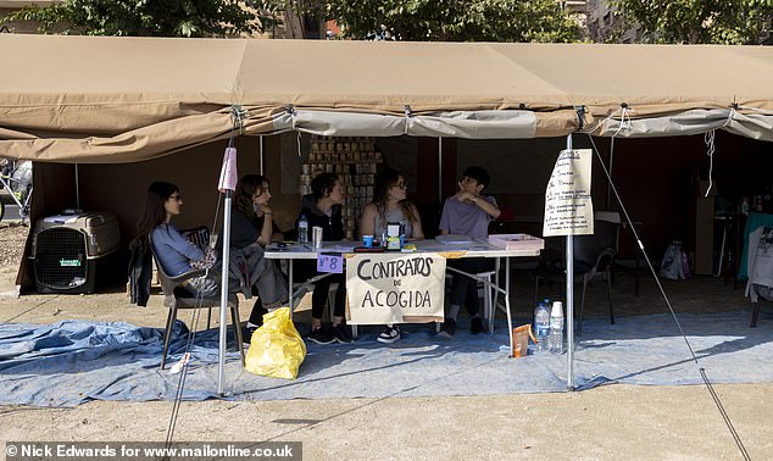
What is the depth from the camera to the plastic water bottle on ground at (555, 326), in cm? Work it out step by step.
Edge pixels: (557, 300), (556, 352)
Physical size across the view ≈ 37.6 cm
Size in the image = sqrt((557 - 556)^2 + (352 - 300)^2) = 52 px
Focal length ≈ 760 px
Depth = focal length * physical size / size in the image = 760 * 37.6 / 52 = 549.5 cm
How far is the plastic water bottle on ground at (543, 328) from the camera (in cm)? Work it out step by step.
Edge pixels: (545, 299), (543, 350)
Physical size across the view ≈ 37.6 cm
Size in the image = sqrt((545 - 543)^2 + (350 - 299)^2) = 51 px
Depth = focal length * physical size / size in the image = 760 * 37.6 / 51 = 560.3 cm
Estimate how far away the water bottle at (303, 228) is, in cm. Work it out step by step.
Edge pixels: (303, 214), (303, 243)
Physical size across the view ≈ 22.1 cm
Size in the image = 243 - 214 = 29 px
Depth = focal length * physical size / size in the image = 760 * 22.1 / 29 = 579.2 cm
